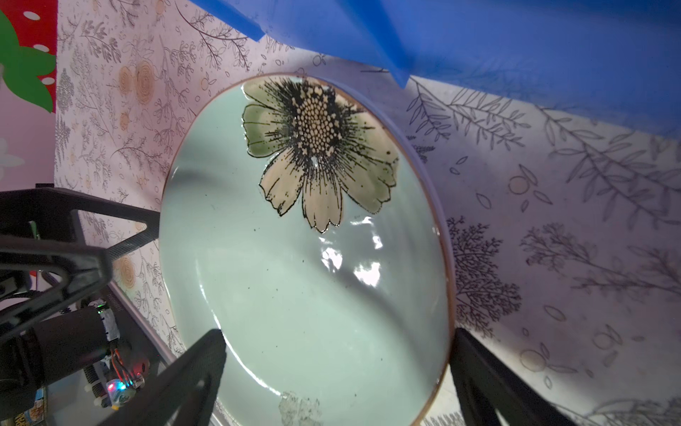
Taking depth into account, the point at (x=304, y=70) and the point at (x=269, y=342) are 163 millimetres apart.
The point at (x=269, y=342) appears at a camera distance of 154 millimetres.
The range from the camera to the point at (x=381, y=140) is 99 millimetres.
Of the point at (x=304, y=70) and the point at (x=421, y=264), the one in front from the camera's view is the point at (x=421, y=264).
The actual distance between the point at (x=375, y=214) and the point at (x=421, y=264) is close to 29 millimetres.
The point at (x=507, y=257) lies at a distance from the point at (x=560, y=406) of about 62 millimetres.
